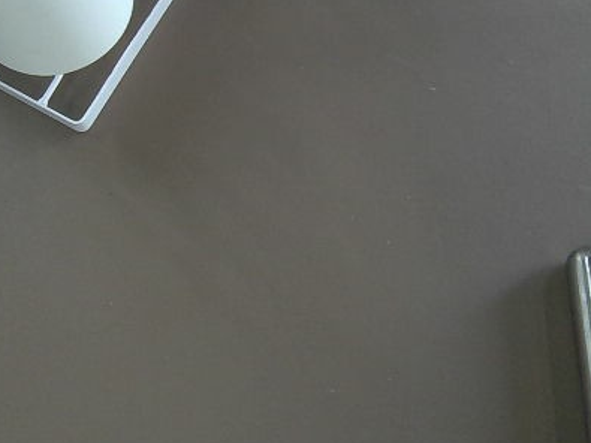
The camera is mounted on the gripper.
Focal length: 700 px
point (11, 6) depth (from camera): 272 mm.
point (409, 321) depth (from camera): 387 mm.
point (427, 327) depth (from camera): 387 mm.
point (506, 380) depth (from camera): 384 mm.
point (106, 391) depth (from camera): 369 mm.
point (308, 26) depth (from camera): 419 mm.
lens-to-point (484, 301) distance: 392 mm.
direct distance point (11, 6)–point (409, 321): 253 mm.
